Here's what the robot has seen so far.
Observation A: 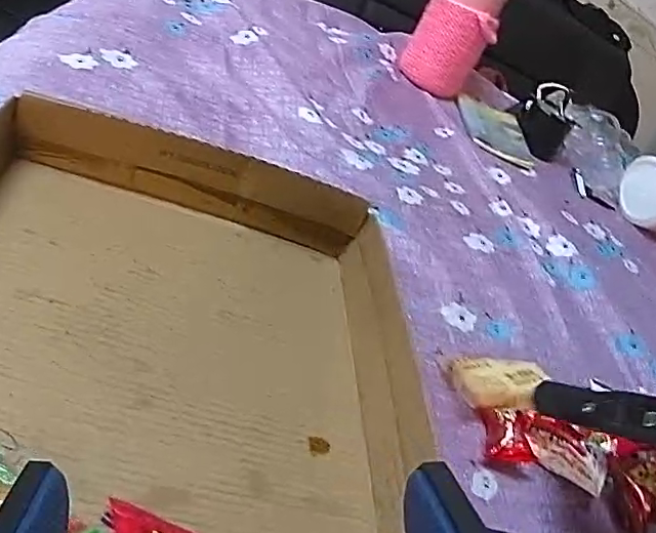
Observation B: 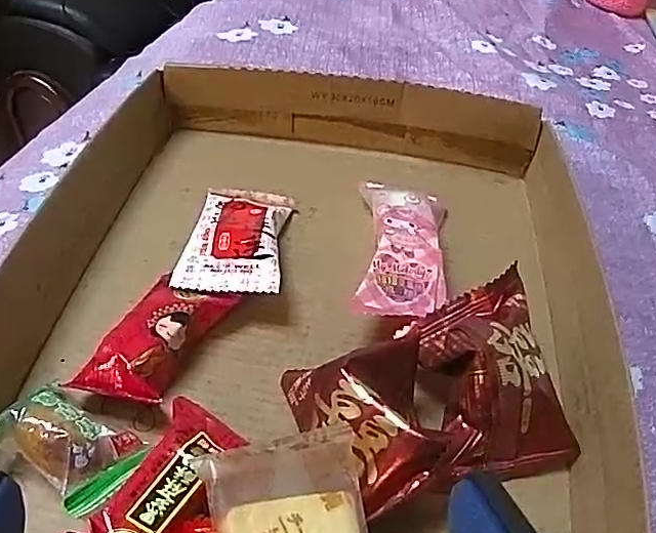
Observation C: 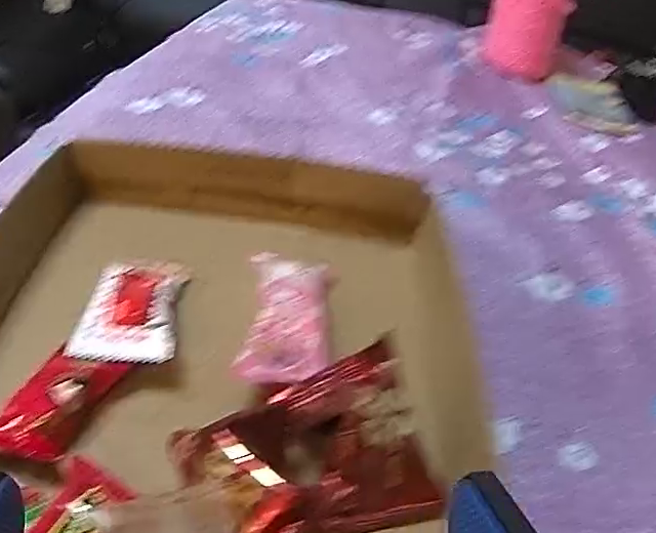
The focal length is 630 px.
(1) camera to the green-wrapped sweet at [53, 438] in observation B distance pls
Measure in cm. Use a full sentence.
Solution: The green-wrapped sweet at [53, 438] in observation B lies at roughly 16.5 cm from the camera.
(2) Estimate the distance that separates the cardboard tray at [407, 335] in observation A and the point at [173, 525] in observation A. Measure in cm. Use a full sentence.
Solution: Taking depth into account, the cardboard tray at [407, 335] in observation A and the point at [173, 525] in observation A are 13.8 cm apart.
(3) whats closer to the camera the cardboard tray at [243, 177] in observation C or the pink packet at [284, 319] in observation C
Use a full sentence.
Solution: Weighing the cardboard tray at [243, 177] in observation C against the pink packet at [284, 319] in observation C for camera distance, the nearer is the pink packet.
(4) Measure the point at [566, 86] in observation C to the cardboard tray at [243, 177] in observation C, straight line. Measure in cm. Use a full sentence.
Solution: The Euclidean distance from the point at [566, 86] in observation C to the cardboard tray at [243, 177] in observation C measures 45.6 cm.
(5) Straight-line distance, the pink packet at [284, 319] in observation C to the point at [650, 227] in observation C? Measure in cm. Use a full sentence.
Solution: The segment joining the pink packet at [284, 319] in observation C and the point at [650, 227] in observation C has a length of 31.4 cm.
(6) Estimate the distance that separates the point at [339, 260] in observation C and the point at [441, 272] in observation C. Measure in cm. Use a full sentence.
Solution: The distance separating the point at [339, 260] in observation C and the point at [441, 272] in observation C is roughly 5.8 cm.
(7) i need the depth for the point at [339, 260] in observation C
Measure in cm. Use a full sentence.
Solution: The point at [339, 260] in observation C sits 33.3 cm from the camera.
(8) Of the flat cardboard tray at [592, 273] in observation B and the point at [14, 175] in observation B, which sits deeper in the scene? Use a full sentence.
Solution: For the flat cardboard tray at [592, 273] in observation B versus the point at [14, 175] in observation B, the deeper object is the point at [14, 175] in observation B.
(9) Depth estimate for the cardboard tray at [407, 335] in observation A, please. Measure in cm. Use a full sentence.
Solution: The distance between the lens and the cardboard tray at [407, 335] in observation A is 28.5 cm.
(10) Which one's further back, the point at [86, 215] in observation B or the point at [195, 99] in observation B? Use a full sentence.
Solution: Of the pair the point at [86, 215] in observation B and the point at [195, 99] in observation B, the one farther out is the point at [195, 99] in observation B.
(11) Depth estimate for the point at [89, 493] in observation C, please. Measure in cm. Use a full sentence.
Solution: The point at [89, 493] in observation C is at a depth of 18.1 cm.
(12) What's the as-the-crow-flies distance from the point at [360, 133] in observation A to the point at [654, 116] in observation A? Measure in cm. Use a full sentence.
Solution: Between the point at [360, 133] in observation A and the point at [654, 116] in observation A, the distance is 183.8 cm.
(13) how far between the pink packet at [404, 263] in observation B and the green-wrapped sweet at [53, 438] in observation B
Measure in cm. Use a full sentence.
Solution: The real-world distance between the pink packet at [404, 263] in observation B and the green-wrapped sweet at [53, 438] in observation B is approximately 13.6 cm.
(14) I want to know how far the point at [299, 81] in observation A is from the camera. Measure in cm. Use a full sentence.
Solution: The range from the camera to the point at [299, 81] in observation A is 55.1 cm.
